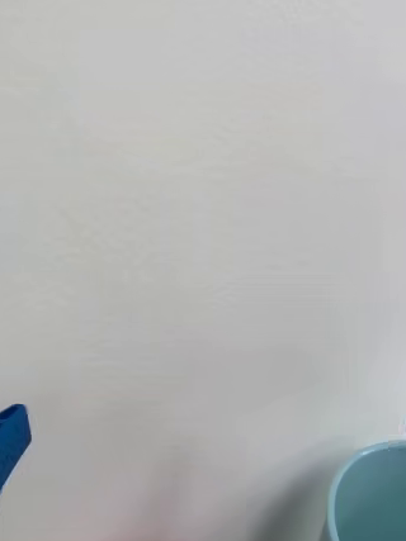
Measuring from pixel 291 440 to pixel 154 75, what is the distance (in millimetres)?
222

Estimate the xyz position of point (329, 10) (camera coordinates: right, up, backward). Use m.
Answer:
(0.051, 0.104, -0.197)

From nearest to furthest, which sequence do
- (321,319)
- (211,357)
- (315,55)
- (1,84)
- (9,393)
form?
(1,84) → (9,393) → (315,55) → (211,357) → (321,319)

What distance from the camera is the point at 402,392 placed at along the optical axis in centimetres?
35.2

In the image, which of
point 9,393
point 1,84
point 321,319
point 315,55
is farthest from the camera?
point 321,319

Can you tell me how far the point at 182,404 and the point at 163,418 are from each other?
0.035ft

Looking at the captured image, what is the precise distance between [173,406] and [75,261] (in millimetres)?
91

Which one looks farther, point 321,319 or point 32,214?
point 321,319

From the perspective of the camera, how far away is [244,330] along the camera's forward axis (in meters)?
0.233

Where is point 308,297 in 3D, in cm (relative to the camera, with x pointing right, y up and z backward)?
(5.4, -1.4, -25.1)

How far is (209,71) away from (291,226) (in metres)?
0.078

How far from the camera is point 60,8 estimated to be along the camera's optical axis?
144 mm

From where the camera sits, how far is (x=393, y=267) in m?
0.286

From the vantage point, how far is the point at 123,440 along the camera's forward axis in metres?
0.218

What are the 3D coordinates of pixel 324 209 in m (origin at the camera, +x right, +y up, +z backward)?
(0.057, 0.028, -0.232)

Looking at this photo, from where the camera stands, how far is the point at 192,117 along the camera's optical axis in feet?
0.586

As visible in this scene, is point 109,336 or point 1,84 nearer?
point 1,84

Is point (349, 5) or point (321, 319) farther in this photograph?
point (321, 319)

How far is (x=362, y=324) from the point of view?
0.954 feet

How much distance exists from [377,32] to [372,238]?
0.100 metres

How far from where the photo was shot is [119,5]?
0.153m

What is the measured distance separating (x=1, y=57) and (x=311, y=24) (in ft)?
0.389

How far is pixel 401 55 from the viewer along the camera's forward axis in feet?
0.751
